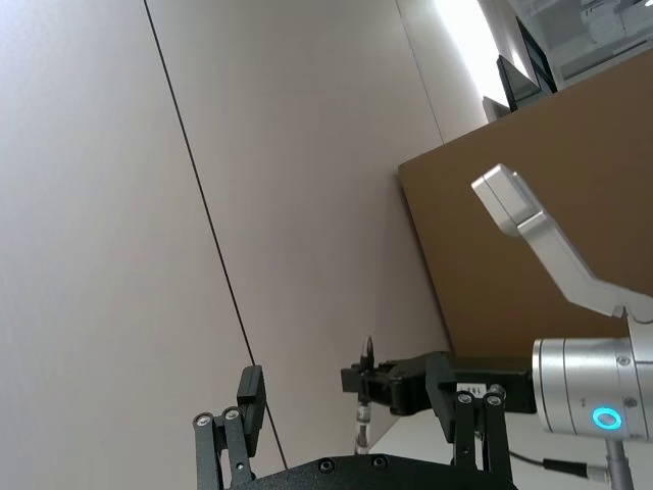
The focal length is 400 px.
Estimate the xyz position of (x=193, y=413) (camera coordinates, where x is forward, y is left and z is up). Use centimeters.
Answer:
(47.2, 15.9, -20.7)

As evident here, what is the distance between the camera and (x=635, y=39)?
213.2 cm

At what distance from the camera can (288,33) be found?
810 mm

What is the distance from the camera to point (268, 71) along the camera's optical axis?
733 millimetres

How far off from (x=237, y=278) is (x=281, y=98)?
0.36 meters

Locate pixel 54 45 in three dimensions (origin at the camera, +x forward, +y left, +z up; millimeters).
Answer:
(459, 315, 223)

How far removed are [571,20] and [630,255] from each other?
219.1cm

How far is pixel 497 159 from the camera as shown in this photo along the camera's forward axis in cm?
85.6

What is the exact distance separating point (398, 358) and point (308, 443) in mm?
295

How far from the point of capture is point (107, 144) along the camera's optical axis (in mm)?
479

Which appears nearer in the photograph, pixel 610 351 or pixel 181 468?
pixel 610 351

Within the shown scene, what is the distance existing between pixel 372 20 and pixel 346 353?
3.073 ft

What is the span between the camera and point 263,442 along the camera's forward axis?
0.53 metres

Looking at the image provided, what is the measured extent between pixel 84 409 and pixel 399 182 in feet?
2.67

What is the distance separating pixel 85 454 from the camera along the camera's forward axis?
382mm

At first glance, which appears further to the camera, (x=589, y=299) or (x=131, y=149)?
(x=131, y=149)

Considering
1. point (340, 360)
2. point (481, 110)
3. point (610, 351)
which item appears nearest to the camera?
point (610, 351)

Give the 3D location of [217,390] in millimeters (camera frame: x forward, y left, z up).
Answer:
(504, 139, -191)

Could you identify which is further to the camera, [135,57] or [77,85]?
[135,57]

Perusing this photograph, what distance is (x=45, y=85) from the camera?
44.1cm

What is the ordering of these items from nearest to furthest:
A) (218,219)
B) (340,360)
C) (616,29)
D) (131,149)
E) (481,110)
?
(131,149), (218,219), (340,360), (481,110), (616,29)

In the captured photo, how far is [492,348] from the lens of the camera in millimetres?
919

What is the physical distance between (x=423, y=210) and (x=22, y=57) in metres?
0.79
